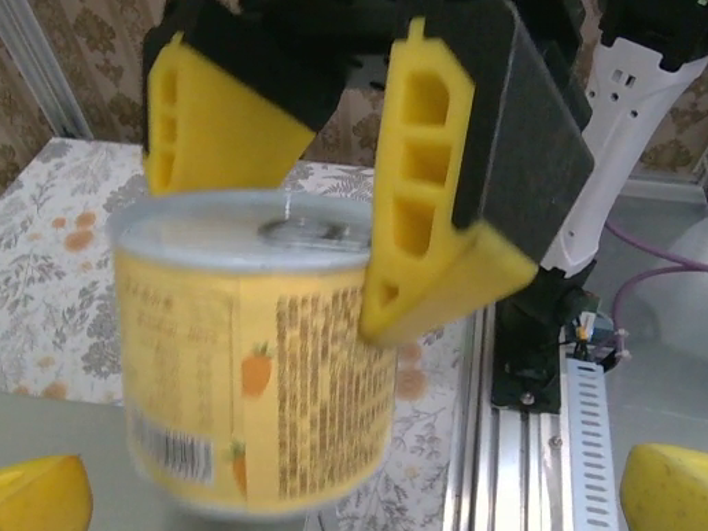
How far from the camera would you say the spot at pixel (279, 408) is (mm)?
From the viewpoint of this photo, the spot at pixel (279, 408) is 109 millimeters away.
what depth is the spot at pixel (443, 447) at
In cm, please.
Relative to the camera, the spot at pixel (443, 447) sits at a depth of 53.3 centimeters.
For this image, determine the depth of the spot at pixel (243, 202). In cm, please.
The spot at pixel (243, 202) appears at a camera distance of 14.7 centimeters.
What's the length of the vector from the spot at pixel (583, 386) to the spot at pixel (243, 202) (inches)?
The straight-line distance between the spot at pixel (583, 386) and the spot at pixel (243, 202) is 20.8 inches.
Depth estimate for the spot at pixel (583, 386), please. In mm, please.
In this image, the depth of the spot at pixel (583, 386) is roughly 571 millimeters.
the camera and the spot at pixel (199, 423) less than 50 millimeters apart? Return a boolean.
False
